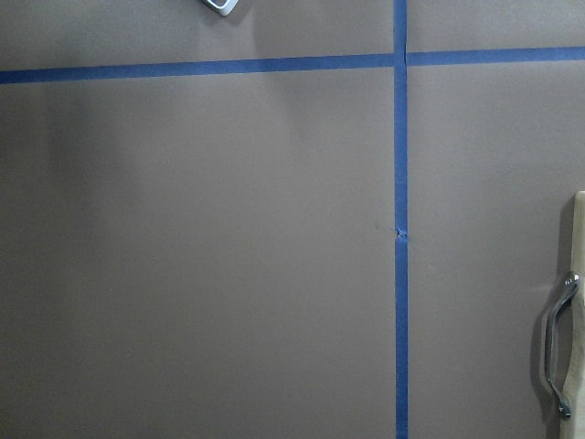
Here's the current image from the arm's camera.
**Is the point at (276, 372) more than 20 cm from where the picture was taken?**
yes

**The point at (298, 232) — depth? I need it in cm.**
34.3 cm

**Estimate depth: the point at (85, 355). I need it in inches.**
14.2 in

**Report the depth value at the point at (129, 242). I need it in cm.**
34.9 cm

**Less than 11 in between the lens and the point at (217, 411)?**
no

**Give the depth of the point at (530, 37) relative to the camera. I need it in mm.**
320 mm

